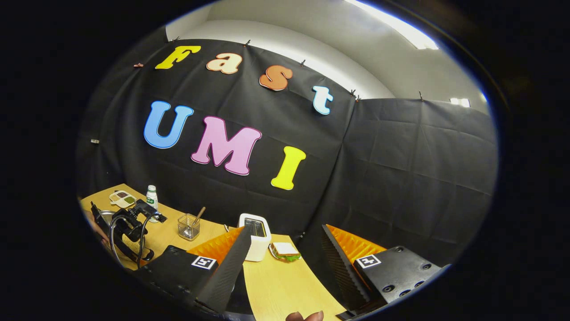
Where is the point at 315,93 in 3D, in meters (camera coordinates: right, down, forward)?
(0.263, -0.691, 1.091)

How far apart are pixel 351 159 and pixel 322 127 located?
379 millimetres

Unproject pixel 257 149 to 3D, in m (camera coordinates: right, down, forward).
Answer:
(-0.177, -0.103, 0.889)

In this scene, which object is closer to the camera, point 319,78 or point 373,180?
point 373,180

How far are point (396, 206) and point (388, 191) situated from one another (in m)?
0.133

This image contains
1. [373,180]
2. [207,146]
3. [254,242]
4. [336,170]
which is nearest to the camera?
[254,242]

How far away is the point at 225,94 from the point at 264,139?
0.443 meters

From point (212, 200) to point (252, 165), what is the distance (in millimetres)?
364

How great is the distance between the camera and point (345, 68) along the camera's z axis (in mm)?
1518

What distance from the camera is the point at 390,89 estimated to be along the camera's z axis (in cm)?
202.0

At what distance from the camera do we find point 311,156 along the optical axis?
3.441 feet

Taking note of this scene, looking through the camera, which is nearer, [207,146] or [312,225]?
[207,146]

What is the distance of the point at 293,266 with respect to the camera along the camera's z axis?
45.6 cm

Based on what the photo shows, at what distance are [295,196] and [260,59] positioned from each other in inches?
50.14

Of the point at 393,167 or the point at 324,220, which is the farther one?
the point at 324,220

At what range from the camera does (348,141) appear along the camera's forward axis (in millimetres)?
1190

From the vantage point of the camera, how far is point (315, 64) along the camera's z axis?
1.223 meters

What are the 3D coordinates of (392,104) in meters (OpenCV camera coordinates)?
(1.038, -0.646, 0.987)

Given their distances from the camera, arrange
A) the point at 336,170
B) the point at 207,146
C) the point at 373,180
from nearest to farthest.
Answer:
the point at 207,146 → the point at 373,180 → the point at 336,170

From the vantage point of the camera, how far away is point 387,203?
750mm

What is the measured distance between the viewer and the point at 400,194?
71.1cm

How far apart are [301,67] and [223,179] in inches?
49.15

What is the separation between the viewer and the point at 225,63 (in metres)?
0.735
